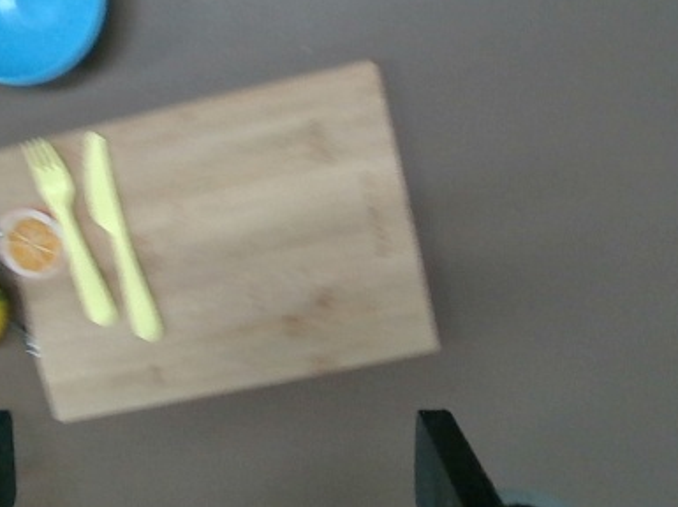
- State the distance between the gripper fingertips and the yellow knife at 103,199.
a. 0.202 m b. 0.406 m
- b
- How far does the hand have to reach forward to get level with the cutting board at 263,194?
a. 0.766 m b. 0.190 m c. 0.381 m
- c
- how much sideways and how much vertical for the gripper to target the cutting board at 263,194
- right: 0.013 m, up: 0.008 m
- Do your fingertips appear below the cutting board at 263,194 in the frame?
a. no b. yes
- b
